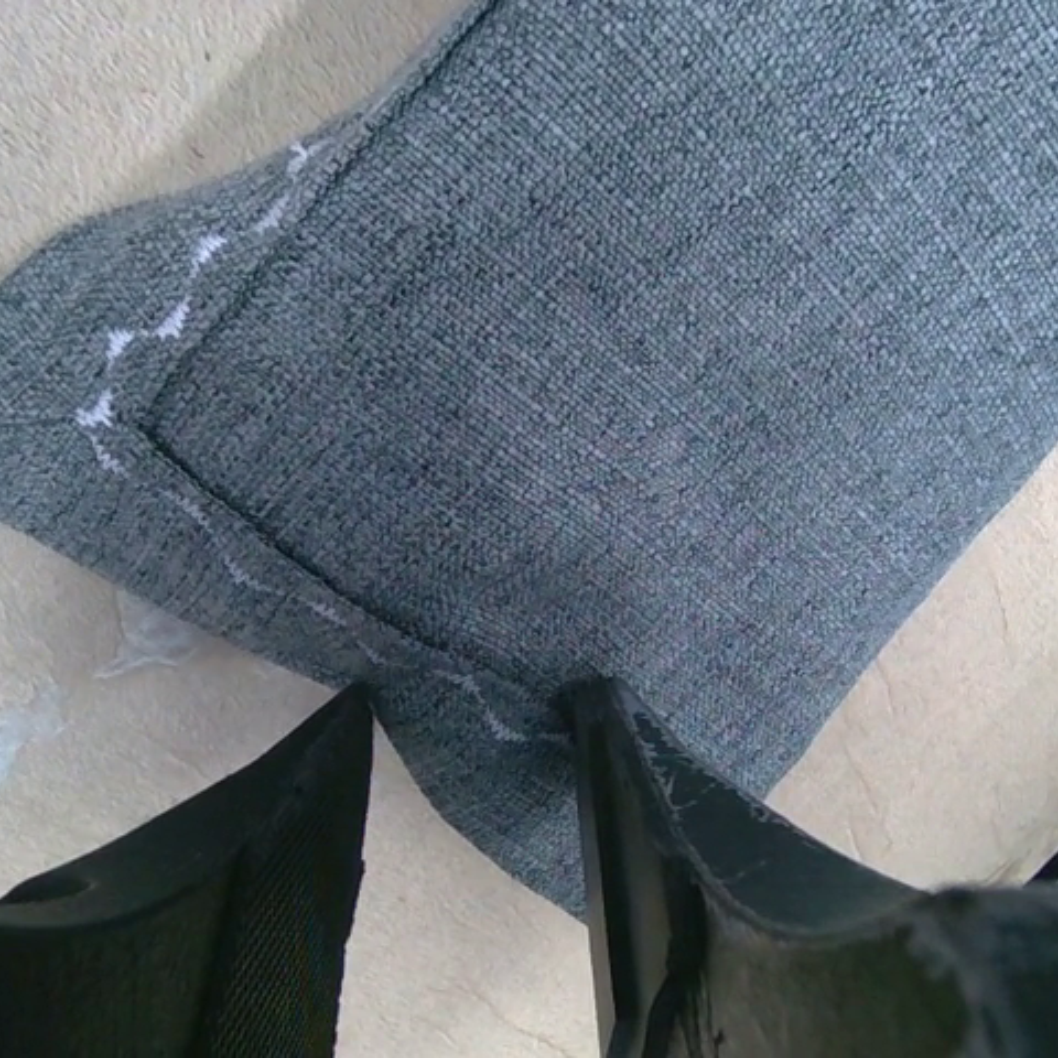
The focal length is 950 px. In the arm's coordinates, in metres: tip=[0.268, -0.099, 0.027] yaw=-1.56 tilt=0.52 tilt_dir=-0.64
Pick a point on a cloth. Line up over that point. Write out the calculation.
Cloth: pixel (567, 386)
Where the gripper would land: (486, 692)
Offset right in the picture ≈ 0.013 m
Offset up in the picture ≈ 0.048 m
Picture right, in the arm's axes = (cos(yaw), sin(yaw)) = (cos(-1.56), sin(-1.56)) = (0.011, -1.000)
Picture up, in the arm's axes = (-sin(yaw), cos(yaw)) = (1.000, 0.011)
Move = offset right × picture right + offset up × picture up = 0.013 × (0.011, -1.000) + 0.048 × (1.000, 0.011) = (0.048, -0.012) m
New position = tip + move = (0.268, -0.099) + (0.048, -0.012) = (0.316, -0.111) m
Distance to move = √(0.048² + (-0.012)²) = 0.049 m
Lined up to begin with (within 0.02 m)? 0.049 ≥ 0.02, so no
